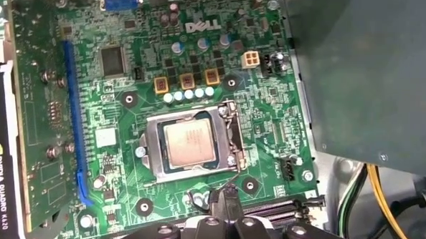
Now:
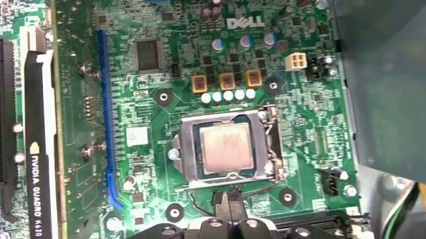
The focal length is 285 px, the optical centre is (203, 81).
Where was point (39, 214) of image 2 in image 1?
[4, 209]
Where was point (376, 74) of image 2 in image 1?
[322, 67]
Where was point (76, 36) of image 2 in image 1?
[37, 46]
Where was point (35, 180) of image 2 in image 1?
[0, 178]
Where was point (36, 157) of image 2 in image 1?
[0, 158]
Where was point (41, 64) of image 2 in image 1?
[3, 73]
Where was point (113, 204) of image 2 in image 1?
[85, 201]
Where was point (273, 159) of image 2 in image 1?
[234, 151]
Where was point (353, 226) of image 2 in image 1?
[309, 207]
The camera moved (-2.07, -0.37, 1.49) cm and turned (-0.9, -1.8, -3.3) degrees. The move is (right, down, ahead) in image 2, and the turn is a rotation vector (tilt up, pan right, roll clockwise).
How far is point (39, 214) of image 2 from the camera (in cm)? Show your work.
In image 1: (4, 209)
Lens distortion: small
Corrected for the turn = (4, 209) rotated by (0.9, 1.8, 3.3) degrees = (12, 190)
Disparity in x = 12 − 39 = -27 px
Pixels from centre = 12 − 203 = -191 px
Depth = (focal length × move right − pixels from centre × move ahead) ÷ disparity = (285 × (-2.07) − (-191) × 1.49) ÷ (-27) = (-589.95 − (-284.59)) ÷ (-27) = -305.36 ÷ (-27) = 11.3 cm
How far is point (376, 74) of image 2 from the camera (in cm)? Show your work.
In image 1: (322, 67)
Lens distortion: small
Corrected for the turn = (322, 67) rotated by (0.9, 1.8, 3.3) degrees = (333, 70)
Disparity in x = 333 − 376 = -43 px
Pixels from centre = 333 − 203 = 130 px
Depth = (focal length × move right − pixels from centre × move ahead) ÷ disparity = (285 × (-2.07) − 130 × 1.49) ÷ (-43) = (-589.95 − 193.7) ÷ (-43) = -783.65 ÷ (-43) = 18.2 cm
